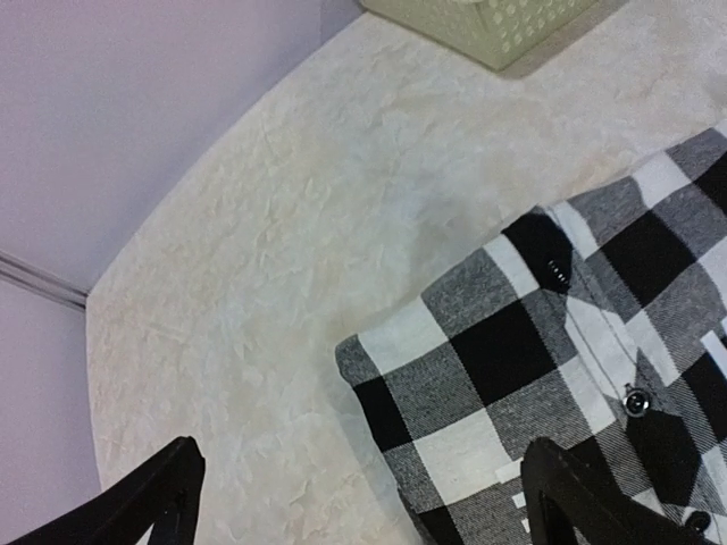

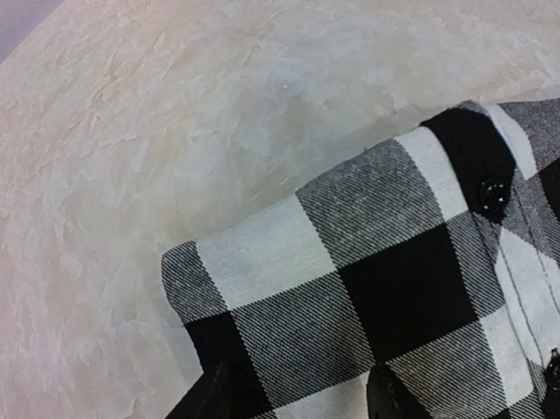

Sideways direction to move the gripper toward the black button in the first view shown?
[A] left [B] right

B

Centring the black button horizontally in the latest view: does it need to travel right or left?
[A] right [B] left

B

